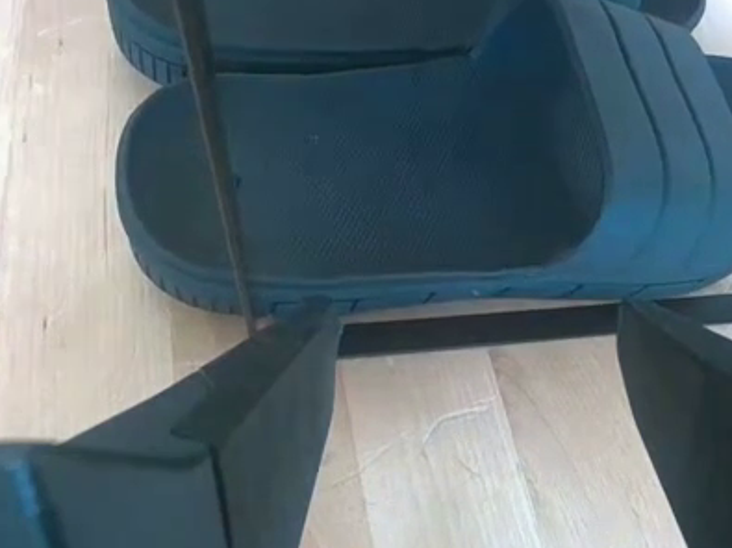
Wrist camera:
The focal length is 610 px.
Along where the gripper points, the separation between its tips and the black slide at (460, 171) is 10cm.
